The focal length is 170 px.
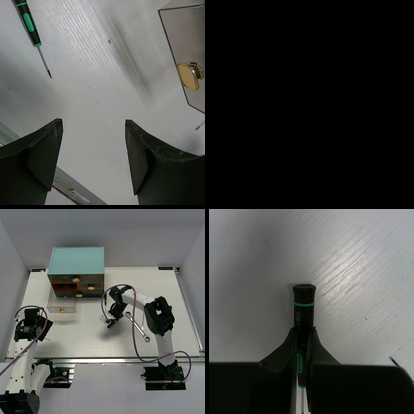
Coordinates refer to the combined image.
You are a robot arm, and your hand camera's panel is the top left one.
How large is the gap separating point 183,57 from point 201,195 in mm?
196

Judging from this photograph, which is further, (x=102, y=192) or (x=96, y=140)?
(x=102, y=192)

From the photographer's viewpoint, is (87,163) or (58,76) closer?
(58,76)

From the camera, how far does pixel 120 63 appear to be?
28.6 cm

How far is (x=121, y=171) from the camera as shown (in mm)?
386

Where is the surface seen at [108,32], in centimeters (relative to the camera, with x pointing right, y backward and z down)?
(1.0, -26.0, -10.8)

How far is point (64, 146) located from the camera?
30.3cm

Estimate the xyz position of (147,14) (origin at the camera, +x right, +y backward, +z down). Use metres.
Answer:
(0.073, -0.273, -0.143)

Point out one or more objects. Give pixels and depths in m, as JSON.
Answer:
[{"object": "gold knob", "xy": [189, 76], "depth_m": 0.197}, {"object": "green-and-black screwdriver", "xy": [30, 22], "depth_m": 0.205}, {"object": "pulled-out brownish drawer", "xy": [196, 47], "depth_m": 0.177}]

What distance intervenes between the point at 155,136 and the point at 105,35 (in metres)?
0.252

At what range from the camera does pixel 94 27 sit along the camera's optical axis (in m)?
0.249

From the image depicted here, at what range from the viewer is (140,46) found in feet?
0.950

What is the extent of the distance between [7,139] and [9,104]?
0.209ft

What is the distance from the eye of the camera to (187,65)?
19.0 centimetres

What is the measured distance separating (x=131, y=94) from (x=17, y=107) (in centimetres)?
19.5

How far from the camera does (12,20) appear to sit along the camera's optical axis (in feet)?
0.679

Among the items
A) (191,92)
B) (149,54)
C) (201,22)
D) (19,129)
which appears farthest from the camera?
(149,54)

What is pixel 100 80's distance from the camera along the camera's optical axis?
284 millimetres
